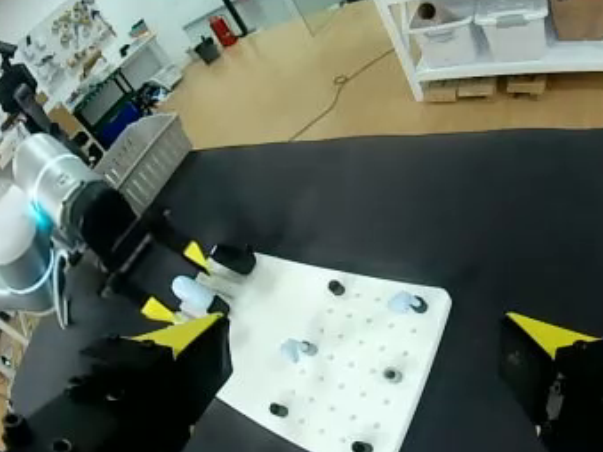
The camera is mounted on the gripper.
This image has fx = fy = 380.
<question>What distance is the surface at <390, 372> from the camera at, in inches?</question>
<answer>10.4 inches</answer>
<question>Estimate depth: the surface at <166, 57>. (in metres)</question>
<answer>3.974 metres</answer>
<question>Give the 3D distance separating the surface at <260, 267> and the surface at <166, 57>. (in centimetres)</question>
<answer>439.0 centimetres</answer>
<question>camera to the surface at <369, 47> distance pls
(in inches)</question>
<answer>91.3 inches</answer>
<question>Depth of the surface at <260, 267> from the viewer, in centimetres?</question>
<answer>41.0 centimetres</answer>
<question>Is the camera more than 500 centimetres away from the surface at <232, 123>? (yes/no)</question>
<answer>no</answer>
